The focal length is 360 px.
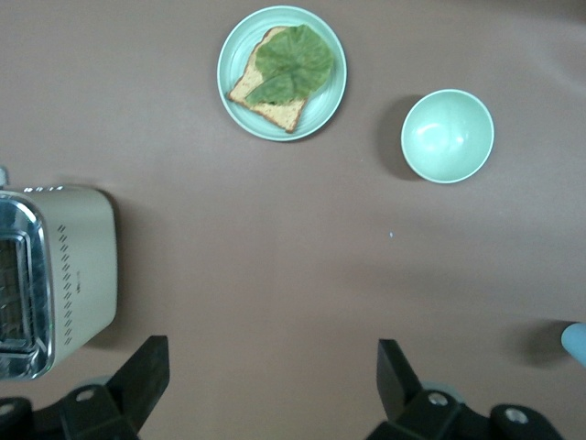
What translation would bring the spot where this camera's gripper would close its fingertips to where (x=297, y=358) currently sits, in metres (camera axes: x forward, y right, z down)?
(0.469, 0.013, 0.179)

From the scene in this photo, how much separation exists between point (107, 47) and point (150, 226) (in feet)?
0.980

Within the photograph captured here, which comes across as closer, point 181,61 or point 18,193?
point 18,193

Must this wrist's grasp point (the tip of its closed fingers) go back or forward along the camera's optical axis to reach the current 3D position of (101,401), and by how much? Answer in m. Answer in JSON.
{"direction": "back", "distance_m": 0.062}

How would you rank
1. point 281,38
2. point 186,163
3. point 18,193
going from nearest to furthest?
point 18,193
point 281,38
point 186,163

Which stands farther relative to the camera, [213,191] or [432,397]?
[213,191]

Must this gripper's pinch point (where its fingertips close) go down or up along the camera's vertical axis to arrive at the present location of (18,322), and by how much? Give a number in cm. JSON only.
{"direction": "down", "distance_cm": 6.8}

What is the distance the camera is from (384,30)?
1.806 feet

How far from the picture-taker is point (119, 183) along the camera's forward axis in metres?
0.600

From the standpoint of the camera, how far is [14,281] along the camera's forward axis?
46.1 centimetres

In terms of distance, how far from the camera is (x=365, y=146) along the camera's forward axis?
0.577 meters

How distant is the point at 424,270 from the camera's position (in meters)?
0.602

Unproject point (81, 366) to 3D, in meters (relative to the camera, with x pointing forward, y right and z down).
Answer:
(0.651, -0.398, 0.263)

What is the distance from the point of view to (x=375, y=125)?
0.571 m

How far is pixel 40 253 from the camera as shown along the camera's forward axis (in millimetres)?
437

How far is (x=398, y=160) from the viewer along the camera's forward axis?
57.8 cm

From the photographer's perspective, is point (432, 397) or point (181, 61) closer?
point (432, 397)

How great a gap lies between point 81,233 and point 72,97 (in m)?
0.244

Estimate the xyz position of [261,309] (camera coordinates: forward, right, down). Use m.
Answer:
(0.623, -0.060, 0.150)

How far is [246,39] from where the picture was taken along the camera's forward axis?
55.2cm

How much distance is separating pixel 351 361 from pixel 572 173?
0.483 m

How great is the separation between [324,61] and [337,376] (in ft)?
1.736

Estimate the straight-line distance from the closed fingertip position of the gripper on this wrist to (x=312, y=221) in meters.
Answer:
0.440

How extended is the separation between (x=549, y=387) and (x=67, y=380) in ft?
2.878

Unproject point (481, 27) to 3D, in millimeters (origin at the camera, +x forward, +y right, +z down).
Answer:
(544, 287, -305)

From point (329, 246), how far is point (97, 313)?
15.19 inches

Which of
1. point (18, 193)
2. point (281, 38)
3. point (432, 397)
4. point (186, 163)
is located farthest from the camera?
point (186, 163)
